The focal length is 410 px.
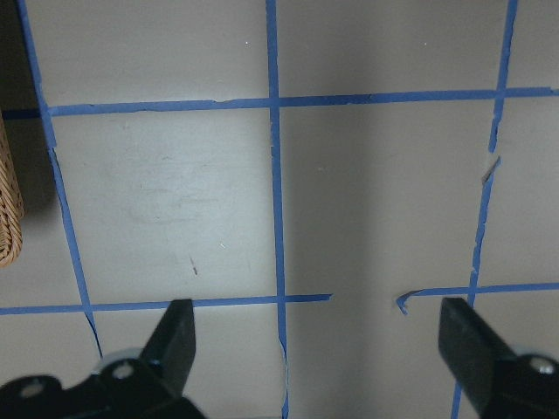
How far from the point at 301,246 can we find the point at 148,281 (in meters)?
0.19

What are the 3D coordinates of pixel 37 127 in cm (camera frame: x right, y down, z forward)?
(-26.1, -8.5, 42.7)

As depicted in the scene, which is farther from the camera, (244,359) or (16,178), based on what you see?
(244,359)

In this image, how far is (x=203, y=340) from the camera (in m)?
0.52

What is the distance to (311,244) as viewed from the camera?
0.48 m

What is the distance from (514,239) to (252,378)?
1.234 ft

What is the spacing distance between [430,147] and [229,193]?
8.94 inches

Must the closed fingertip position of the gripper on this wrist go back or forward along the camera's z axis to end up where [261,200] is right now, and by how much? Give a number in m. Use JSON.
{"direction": "forward", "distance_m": 0.303}

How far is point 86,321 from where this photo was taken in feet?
1.67

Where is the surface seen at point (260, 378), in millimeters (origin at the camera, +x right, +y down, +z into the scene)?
(-35, 229, 548)

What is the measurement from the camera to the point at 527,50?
41.6 cm

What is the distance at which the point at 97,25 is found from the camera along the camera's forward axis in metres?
0.40

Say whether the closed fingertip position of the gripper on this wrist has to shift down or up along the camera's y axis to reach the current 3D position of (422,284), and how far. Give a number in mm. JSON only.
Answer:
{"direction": "down", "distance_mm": 56}

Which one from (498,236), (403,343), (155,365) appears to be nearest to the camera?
(155,365)

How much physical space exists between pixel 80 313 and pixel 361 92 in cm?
42.5

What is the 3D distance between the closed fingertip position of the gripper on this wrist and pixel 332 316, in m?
0.38

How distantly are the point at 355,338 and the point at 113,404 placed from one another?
0.48 metres

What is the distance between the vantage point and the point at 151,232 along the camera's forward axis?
0.47m

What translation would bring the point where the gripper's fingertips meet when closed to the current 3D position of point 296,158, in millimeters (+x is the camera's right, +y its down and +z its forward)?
(-1, -93, 288)

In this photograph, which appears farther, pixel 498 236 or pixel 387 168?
pixel 498 236

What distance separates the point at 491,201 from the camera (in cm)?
47.1

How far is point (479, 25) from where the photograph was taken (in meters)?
0.41

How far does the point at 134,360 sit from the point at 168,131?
360mm

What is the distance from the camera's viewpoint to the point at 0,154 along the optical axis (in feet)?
1.24

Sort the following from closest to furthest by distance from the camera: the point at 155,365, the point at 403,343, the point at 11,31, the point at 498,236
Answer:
the point at 155,365, the point at 11,31, the point at 498,236, the point at 403,343

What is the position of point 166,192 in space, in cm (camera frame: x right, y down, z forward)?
(-13.4, -1.7, 45.5)

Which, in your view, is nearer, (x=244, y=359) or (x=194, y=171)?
(x=194, y=171)
